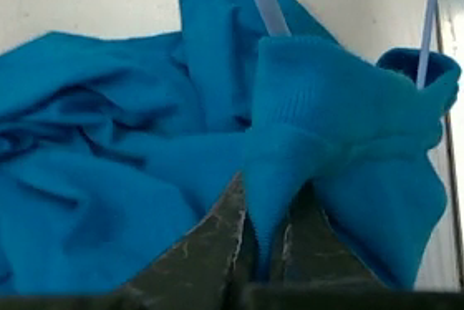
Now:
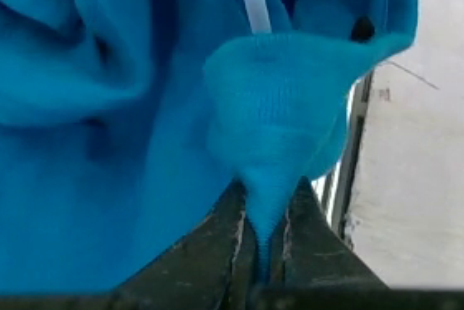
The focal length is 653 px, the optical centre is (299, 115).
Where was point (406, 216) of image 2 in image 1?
out of view
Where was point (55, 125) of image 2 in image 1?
hidden
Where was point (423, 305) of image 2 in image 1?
on the gripper
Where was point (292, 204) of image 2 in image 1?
on the gripper
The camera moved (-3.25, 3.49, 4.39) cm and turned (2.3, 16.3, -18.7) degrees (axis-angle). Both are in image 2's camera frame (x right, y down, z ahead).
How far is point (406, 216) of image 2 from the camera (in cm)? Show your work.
Match in image 1: out of view, so can't triangulate
Depth by eye: about 38.7 cm
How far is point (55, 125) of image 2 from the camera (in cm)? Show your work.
Match in image 1: hidden, so can't triangulate
Depth by eye: about 29.6 cm
